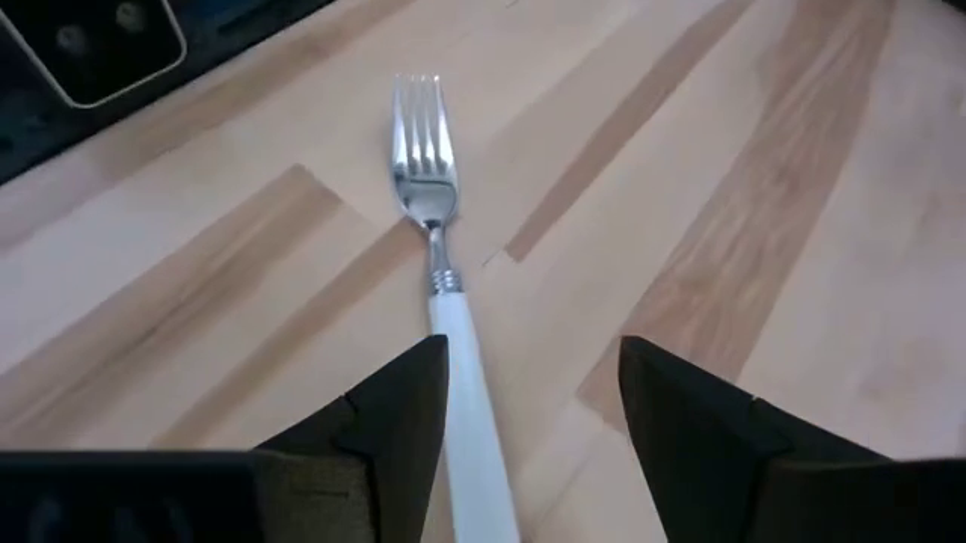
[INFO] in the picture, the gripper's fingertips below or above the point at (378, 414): Above
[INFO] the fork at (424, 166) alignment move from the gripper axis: Left 3.5 centimetres and up 2.9 centimetres
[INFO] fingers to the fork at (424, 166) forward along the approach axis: 9.3 centimetres
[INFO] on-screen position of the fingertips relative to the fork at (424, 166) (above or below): Below
